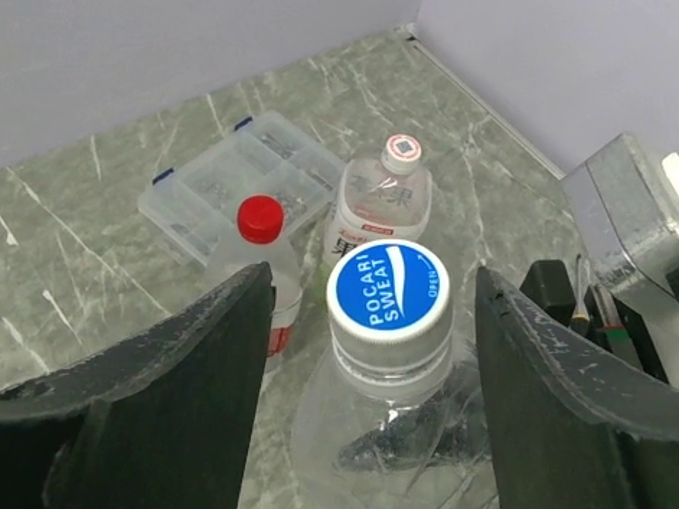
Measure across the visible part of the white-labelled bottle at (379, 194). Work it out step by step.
Real size ≈ 9.4 cm
Opposite edges: (328, 212), (431, 178)
Size in pixels = sqrt((431 - 328)^2 + (212 - 178)^2) = 108 px
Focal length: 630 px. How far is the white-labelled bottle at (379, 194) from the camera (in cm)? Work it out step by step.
Distance = focal length * real size / size in pixels = 630 * 9.4 / 108 = 54.8 cm
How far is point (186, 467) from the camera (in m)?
0.089
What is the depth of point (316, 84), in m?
0.856
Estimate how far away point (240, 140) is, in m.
0.716
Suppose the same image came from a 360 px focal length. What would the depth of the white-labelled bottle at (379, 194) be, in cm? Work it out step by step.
Distance = focal length * real size / size in pixels = 360 * 9.4 / 108 = 31.3 cm
